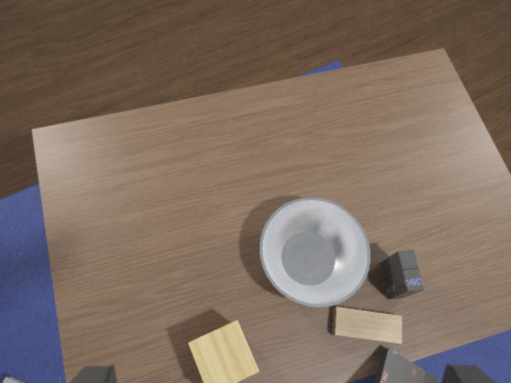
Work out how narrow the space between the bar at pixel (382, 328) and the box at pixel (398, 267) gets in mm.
16

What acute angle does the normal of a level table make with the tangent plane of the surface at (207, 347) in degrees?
90

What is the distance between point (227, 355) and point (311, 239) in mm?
155

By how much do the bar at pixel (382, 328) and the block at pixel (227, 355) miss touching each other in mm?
86

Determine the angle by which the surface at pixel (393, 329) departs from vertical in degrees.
90

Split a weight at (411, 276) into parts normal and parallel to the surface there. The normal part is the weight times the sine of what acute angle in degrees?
89

